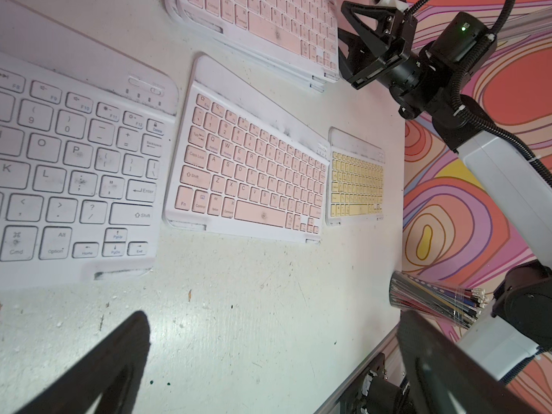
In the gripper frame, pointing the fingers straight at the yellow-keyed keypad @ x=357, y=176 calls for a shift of 0.16 meters to the right and 0.12 meters down.
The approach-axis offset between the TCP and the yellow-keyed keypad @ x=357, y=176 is 0.38 meters.
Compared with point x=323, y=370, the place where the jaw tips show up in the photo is higher.
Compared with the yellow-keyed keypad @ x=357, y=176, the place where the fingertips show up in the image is lower.
